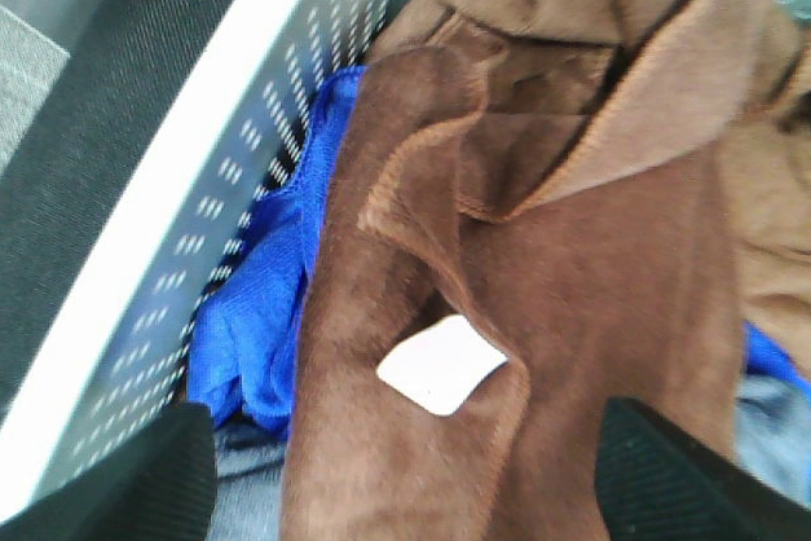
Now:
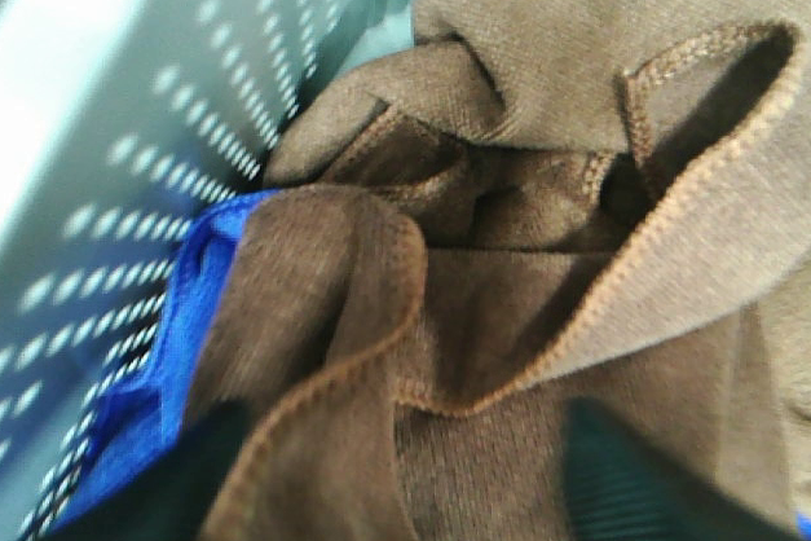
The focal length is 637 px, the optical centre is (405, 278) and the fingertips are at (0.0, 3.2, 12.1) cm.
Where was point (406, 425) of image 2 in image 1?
[464, 228]
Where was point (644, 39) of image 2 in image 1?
out of view
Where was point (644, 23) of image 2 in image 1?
out of view
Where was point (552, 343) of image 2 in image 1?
[566, 160]
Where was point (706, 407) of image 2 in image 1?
[676, 224]
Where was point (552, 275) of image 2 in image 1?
[567, 128]
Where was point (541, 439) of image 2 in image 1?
[557, 241]
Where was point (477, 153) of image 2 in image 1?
[515, 48]
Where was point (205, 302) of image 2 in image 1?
[334, 130]
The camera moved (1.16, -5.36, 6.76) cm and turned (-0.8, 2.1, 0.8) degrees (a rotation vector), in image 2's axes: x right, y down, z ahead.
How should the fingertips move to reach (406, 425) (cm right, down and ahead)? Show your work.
In image 1: (464, 228)
Lens distortion: small
Corrected for the turn = (464, 228) rotated by (0.8, -2.1, -0.8) degrees = (440, 219)
Shift in y = 219 - 425 = -206 px
Pixels from centre = 219 - 278 = -59 px
Depth = (focal length × move down - pixels from centre × move ahead) / shift = (637 × (-5.36) - (-59) × 6.76) / (-206) = (-3414.32 - (-398.84)) / (-206) = -3015.48 / (-206) = 14.6 cm
Right of the camera = (x - centre x) × depth / focal length = (406 - 405) × 14.6 / 637 = 0.0 cm
Down from the camera = (y - centre y) × depth / focal length = (425 - 278) × 14.6 / 637 = 3.4 cm
From the fingertips = (right, down, depth) - fingertips = (0.0, 3.4, 14.6) - (0.0, 3.2, 12.1) = (0.0, 0.2, 2.5) cm
Between the fingers? no
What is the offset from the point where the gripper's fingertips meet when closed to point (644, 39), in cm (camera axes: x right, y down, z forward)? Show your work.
In image 1: out of view, so can't triangulate
Estimated depth ≈ 14.3 cm
Right of the camera = (x - centre x) × depth / focal length = (644 - 405) × 14.3 / 637 = 5.4 cm
Down from the camera = (y - centre y) × depth / focal length = (39 - 278) × 14.3 / 637 = -5.4 cm
From the fingertips = (right, down, depth) - fingertips = (5.4, -5.4, 14.3) - (0.0, 3.2, 12.1) = (5.4, -8.6, 2.2) cm
Between the fingers? no
